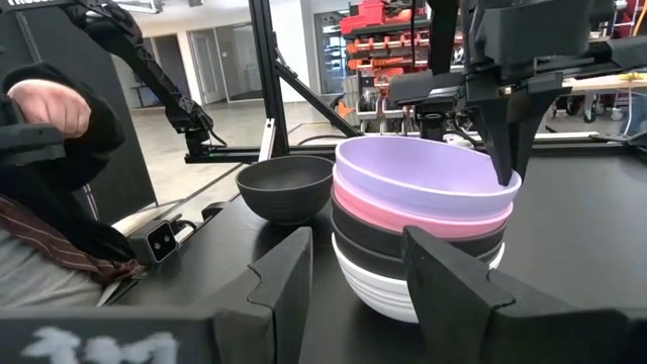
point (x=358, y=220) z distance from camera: 23 centimeters
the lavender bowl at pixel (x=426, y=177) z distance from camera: 32 centimeters
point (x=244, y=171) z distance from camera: 50 centimeters
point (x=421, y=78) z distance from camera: 27 centimeters
